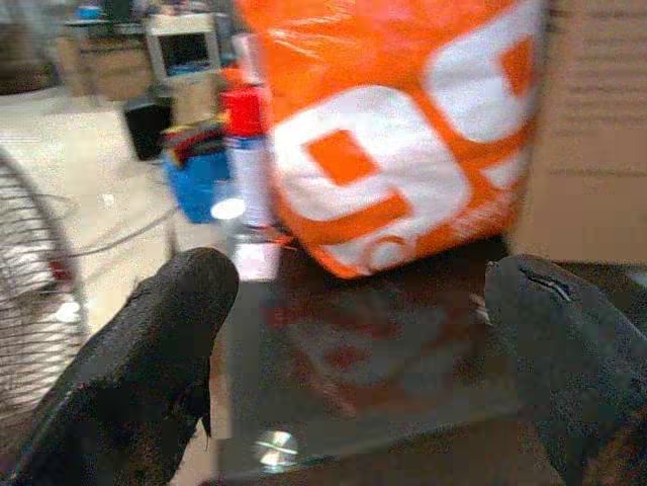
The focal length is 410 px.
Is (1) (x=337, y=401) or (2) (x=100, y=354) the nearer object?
(2) (x=100, y=354)

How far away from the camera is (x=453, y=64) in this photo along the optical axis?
372 millimetres

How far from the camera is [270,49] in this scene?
384 mm

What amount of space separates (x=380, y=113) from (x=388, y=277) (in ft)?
0.630

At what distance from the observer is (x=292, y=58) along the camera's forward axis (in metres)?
0.377

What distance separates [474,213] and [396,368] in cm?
20.3

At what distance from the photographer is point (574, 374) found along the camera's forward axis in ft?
0.222

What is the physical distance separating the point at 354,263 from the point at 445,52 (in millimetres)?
229

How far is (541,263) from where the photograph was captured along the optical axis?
3.38 inches

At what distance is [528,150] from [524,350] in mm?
434

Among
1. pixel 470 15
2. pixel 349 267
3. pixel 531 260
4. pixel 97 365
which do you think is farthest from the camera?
pixel 349 267

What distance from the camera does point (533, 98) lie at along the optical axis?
429 millimetres

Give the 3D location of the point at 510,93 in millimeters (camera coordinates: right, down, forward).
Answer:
(184, -147, 403)

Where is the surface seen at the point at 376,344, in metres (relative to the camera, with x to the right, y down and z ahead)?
(0.051, 0.101, 0.407)

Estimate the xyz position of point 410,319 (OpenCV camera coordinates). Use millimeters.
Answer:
(90, 80, 430)

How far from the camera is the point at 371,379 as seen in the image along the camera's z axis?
1.225ft

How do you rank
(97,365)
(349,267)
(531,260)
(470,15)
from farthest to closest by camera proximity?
(349,267) > (470,15) > (531,260) > (97,365)

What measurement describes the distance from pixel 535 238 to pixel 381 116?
0.805 ft

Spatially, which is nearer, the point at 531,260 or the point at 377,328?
the point at 531,260

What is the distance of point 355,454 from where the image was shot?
31.7cm

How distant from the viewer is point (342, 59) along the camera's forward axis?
0.364 meters

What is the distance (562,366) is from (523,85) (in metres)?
0.414

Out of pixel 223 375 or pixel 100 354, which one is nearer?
pixel 100 354
